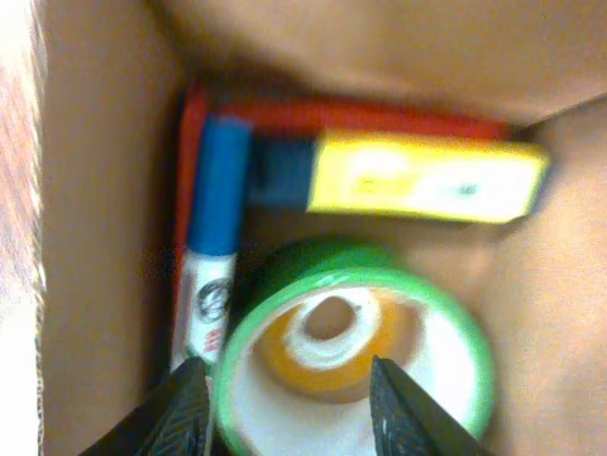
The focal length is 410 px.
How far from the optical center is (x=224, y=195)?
116 mm

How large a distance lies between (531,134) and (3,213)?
8.65 inches

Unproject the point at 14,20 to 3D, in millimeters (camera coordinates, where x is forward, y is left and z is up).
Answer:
(152, 111, 79)

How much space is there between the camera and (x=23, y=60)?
156 mm

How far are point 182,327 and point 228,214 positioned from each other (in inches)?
1.45

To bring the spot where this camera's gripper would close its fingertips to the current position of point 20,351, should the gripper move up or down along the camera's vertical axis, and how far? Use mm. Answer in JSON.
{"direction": "down", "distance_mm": 22}

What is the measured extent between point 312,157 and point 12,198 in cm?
13.1

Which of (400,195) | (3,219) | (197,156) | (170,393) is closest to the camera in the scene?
(170,393)

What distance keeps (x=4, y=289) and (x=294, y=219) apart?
0.13 meters

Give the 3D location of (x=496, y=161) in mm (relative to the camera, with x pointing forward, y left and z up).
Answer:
(136, -63, 22)

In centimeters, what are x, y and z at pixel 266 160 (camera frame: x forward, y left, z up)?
(13.1, 1.2, 2.2)

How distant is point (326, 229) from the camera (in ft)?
0.56

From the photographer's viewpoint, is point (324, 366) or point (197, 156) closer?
point (197, 156)

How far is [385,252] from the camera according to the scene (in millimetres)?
171

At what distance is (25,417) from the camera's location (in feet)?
0.62

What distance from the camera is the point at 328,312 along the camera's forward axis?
17.1 centimetres

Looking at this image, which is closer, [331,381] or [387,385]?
[387,385]

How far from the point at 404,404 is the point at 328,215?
0.348 ft

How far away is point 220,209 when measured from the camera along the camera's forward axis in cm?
11.7

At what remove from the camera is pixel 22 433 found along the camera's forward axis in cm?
19.2

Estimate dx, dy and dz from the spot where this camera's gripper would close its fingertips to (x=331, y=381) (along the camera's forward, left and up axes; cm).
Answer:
(8.1, -1.5, -3.1)

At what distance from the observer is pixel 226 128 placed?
0.11 metres

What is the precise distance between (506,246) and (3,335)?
225 mm

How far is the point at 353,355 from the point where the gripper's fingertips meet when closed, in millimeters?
86

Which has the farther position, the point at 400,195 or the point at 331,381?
the point at 331,381

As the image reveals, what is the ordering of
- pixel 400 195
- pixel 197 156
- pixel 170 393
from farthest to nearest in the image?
pixel 400 195 → pixel 197 156 → pixel 170 393

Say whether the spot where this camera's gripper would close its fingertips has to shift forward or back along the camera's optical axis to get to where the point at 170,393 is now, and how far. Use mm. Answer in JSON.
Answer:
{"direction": "back", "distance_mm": 22}
